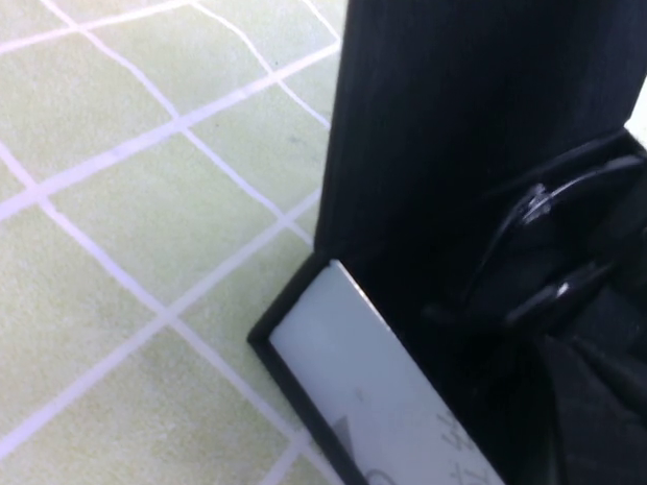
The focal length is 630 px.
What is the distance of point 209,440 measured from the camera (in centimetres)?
12.3

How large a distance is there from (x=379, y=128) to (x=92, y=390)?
0.244 ft

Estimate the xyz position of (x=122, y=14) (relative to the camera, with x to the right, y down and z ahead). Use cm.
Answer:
(-6.0, -6.8, 19.0)

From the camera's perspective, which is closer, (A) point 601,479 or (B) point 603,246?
(A) point 601,479

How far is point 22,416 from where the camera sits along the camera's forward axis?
11.1cm

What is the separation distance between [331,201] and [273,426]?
4.9 cm

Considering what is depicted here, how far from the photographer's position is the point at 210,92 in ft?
0.607

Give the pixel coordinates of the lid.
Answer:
(457,110)

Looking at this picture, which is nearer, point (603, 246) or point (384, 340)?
point (384, 340)

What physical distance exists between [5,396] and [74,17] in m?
0.113

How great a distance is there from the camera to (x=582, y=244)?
154 mm

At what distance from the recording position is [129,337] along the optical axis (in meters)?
0.128

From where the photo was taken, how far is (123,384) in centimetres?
12.2

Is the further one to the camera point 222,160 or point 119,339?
point 222,160

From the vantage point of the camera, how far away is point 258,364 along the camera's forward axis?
13.8 centimetres

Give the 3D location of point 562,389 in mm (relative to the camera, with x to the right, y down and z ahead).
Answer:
(33, 21, 89)

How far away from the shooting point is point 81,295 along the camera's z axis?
12.9cm
